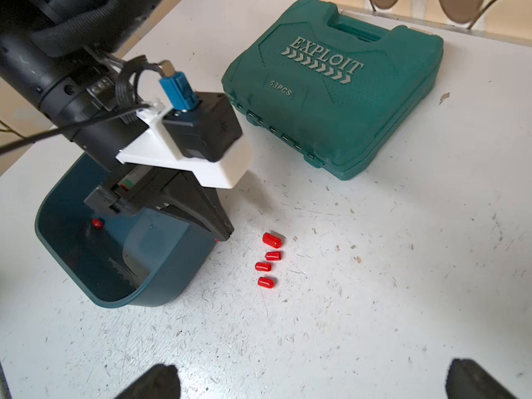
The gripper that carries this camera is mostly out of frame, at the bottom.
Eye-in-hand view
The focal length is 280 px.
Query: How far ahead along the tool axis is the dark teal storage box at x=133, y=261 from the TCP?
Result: 251 millimetres
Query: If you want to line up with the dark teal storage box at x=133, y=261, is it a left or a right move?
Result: left
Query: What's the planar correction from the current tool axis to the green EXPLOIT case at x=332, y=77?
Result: 28 millimetres right / 80 millimetres up
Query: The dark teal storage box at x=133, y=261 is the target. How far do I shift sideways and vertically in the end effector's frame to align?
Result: 234 millimetres left / 126 millimetres down
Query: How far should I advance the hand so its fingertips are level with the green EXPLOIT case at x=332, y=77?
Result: 313 millimetres
